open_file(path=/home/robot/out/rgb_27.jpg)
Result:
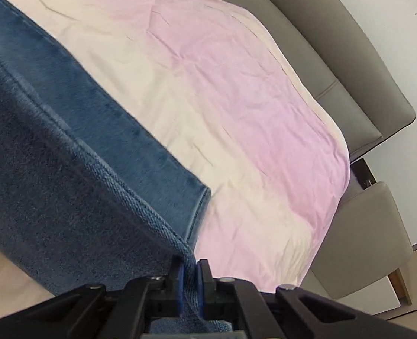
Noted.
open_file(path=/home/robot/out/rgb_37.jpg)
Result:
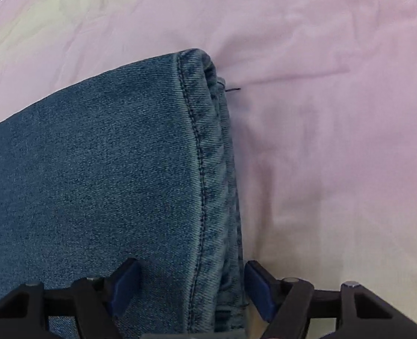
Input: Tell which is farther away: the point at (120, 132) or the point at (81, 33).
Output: point at (81, 33)
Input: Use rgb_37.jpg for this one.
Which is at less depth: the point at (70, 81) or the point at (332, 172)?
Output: point at (332, 172)
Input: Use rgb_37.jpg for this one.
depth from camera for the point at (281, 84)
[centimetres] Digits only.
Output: 18.0
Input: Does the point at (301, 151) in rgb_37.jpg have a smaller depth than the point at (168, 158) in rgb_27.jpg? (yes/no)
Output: yes
